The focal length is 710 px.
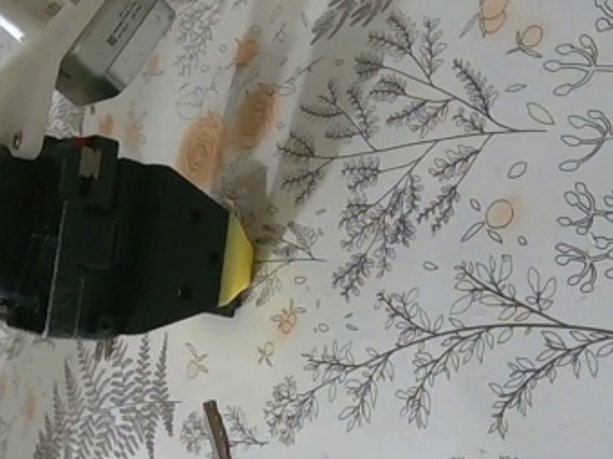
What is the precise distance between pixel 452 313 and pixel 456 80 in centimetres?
7.7

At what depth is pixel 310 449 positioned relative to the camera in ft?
0.819

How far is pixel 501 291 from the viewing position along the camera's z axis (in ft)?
0.685

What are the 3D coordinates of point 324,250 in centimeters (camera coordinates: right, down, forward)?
(0.6, 0.8, 26.7)

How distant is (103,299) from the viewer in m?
0.236

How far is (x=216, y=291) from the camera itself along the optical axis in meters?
0.261

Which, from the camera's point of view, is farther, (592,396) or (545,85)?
(545,85)

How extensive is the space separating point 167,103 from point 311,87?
0.119 meters

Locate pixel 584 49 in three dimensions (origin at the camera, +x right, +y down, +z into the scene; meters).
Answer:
(0.078, -0.051, 0.207)

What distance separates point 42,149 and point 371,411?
0.141m

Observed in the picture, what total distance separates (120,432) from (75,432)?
0.052 meters

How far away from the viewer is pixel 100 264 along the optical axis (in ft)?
0.726

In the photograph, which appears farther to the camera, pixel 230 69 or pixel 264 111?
pixel 230 69

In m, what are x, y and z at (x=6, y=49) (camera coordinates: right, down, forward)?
(-0.273, -0.163, 0.631)

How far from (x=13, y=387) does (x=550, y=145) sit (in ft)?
1.282

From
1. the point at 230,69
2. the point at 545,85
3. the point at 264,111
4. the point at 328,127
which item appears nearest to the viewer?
the point at 545,85

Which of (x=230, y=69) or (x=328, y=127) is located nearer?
(x=328, y=127)

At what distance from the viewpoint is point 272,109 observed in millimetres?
310

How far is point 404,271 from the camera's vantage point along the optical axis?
0.778 feet

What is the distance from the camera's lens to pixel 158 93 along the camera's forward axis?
1.287 ft

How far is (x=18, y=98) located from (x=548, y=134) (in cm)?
17.3

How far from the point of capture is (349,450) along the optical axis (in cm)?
23.6

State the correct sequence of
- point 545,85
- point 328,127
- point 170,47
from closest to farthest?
point 545,85 < point 328,127 < point 170,47
